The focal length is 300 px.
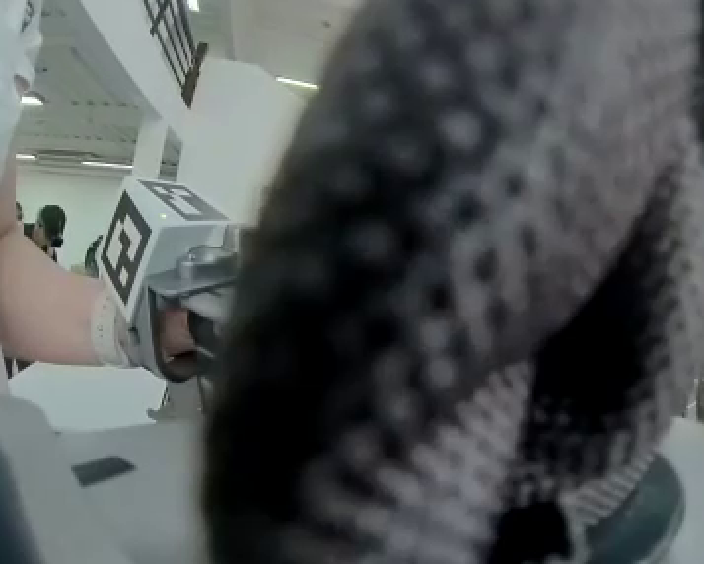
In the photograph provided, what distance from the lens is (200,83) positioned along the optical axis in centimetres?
377.0

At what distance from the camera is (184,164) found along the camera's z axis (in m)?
3.89

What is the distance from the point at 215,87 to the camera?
12.562ft

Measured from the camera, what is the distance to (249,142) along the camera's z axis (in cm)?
405.1

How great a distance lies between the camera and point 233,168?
13.224ft
